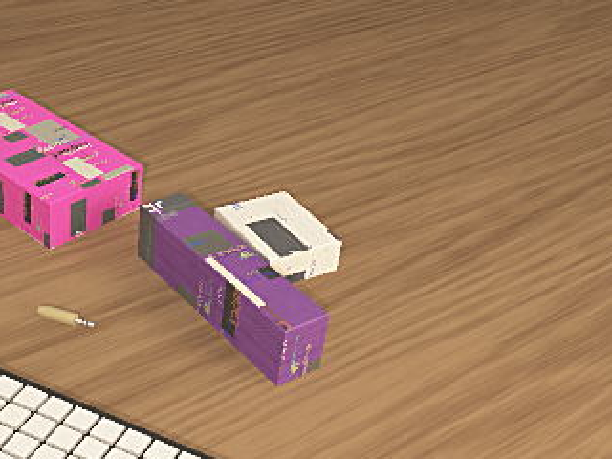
front-most of the box at pixel [282, 236], pixel [81, 102] - the box at pixel [282, 236]
pixel [50, 125] range from camera - 89 cm
pixel [83, 299] depth (from camera) - 77 cm
range to pixel [301, 448] - 67 cm
pixel [207, 87] camera range - 109 cm
pixel [165, 454] observed depth - 62 cm
the box at pixel [282, 236] distance from pixel [81, 102] - 32 cm
Euclidean pixel [50, 125]–pixel [301, 448] - 39 cm
